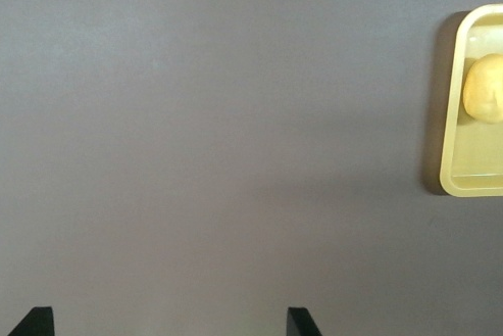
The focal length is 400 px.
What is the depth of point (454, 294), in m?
0.63
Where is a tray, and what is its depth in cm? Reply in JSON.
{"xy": [458, 180], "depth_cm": 58.3}
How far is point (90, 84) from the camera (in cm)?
58.9
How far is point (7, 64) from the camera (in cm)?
58.9
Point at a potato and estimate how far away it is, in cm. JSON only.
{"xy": [489, 88], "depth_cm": 51.5}
